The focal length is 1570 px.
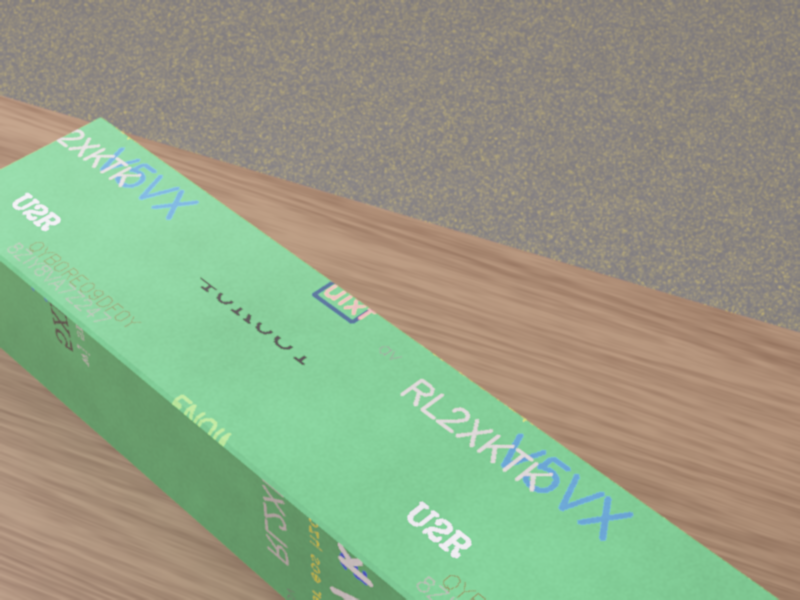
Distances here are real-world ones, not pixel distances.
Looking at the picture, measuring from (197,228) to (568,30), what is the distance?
5.354 feet

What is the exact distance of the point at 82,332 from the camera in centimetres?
33.5

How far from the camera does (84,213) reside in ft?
1.18

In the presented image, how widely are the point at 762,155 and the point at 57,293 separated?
1.51m

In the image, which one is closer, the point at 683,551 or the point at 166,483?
the point at 683,551

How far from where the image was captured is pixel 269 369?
0.33 metres

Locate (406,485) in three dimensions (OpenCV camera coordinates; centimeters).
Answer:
(0.1, 3.6, 30.2)

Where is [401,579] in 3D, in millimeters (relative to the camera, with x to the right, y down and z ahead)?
(0, 51, 286)

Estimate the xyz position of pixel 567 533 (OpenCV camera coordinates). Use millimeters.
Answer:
(31, 44, 294)

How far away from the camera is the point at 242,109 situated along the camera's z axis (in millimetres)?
1812

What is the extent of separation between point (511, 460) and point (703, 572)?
0.142ft

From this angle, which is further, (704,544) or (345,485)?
(704,544)

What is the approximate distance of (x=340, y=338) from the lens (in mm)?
331

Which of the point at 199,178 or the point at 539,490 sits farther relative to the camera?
the point at 199,178

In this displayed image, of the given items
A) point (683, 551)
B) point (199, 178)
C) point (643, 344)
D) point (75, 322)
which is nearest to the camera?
point (683, 551)

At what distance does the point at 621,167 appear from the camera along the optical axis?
174.0 cm

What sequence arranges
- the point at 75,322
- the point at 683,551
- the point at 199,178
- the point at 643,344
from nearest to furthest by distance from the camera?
the point at 683,551
the point at 75,322
the point at 643,344
the point at 199,178

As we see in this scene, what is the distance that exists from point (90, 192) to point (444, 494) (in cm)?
12.1

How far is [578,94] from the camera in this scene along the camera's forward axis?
1840 mm

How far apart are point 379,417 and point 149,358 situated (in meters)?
0.05

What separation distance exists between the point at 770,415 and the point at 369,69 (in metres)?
1.54

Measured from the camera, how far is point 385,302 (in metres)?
0.39

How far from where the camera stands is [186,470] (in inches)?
13.00
